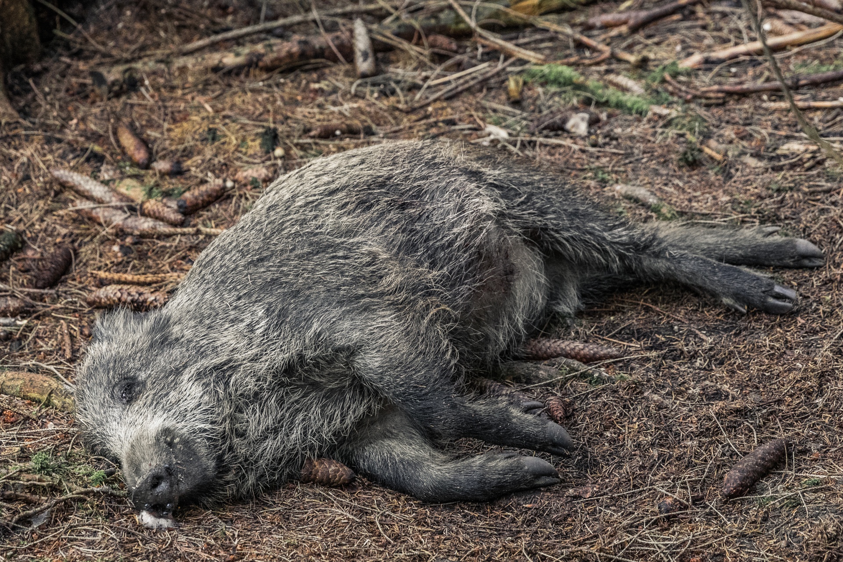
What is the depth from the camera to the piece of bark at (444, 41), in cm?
689.1
